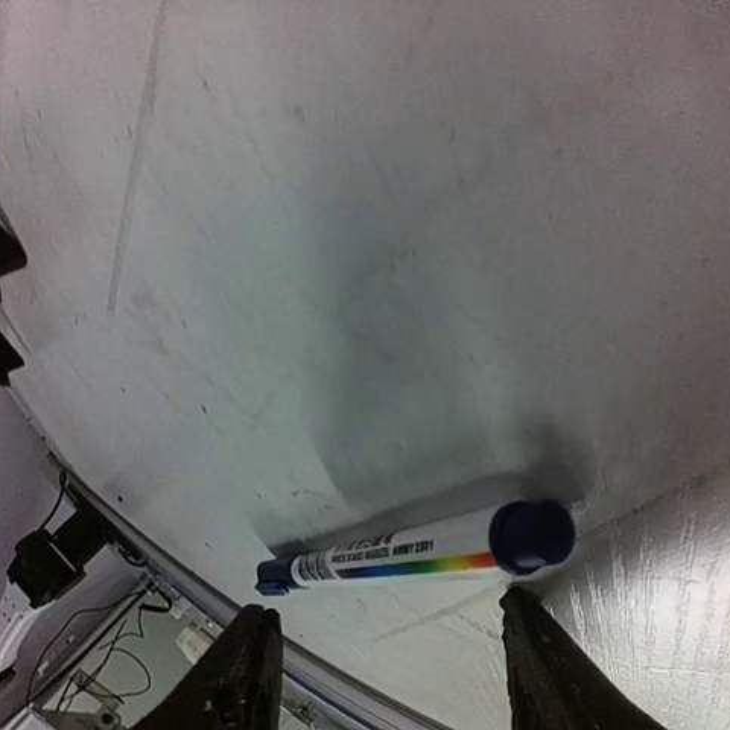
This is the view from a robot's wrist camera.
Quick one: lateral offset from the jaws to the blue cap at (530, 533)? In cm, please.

right: 1.7

